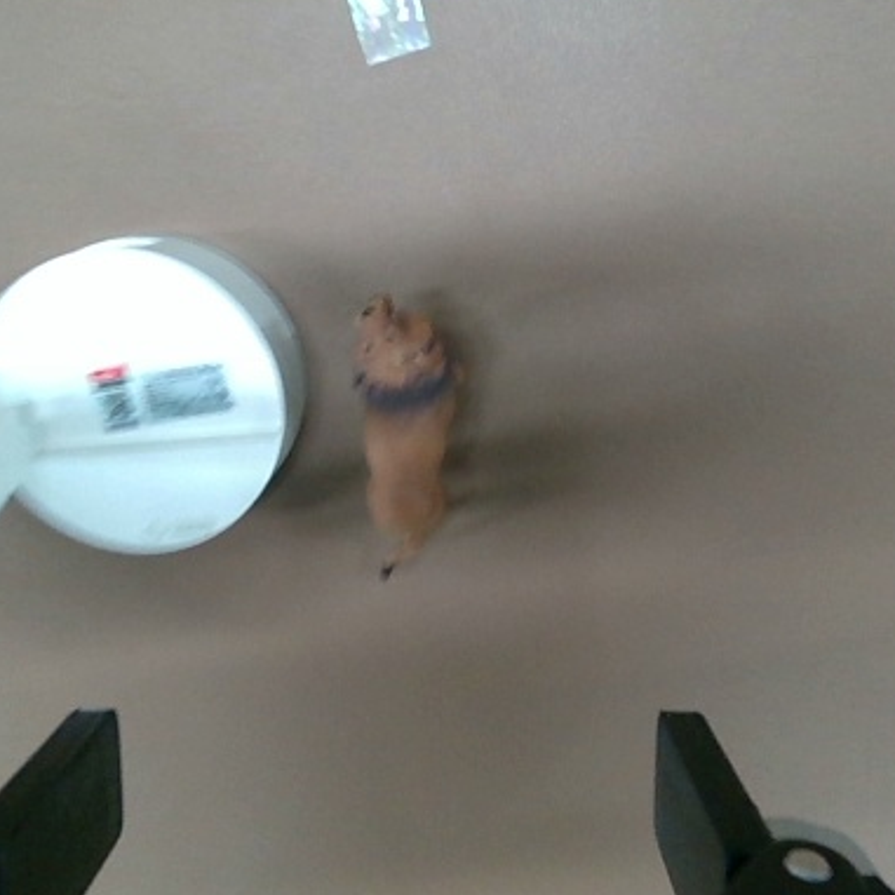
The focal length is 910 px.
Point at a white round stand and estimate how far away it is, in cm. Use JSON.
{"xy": [135, 395], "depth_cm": 34.2}
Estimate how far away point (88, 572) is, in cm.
39.6
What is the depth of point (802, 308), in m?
0.343
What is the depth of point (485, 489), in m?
0.372
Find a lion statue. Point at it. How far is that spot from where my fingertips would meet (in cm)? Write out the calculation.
Where the fingertips would meet: at (391, 732), depth ≈ 16.4 cm
Lion statue: at (405, 433), depth ≈ 30.5 cm
Ahead = object depth - fingertip depth = 30.5 - 16.4 = 14.1 cm
Right of the fingertips ≈ -0.4 cm
Down from the fingertips ≈ -4.7 cm
Distance = √(ahead² + right² + down²) = √(14.1² + (-0.4)² + (-4.7)²) = 14.9 cm
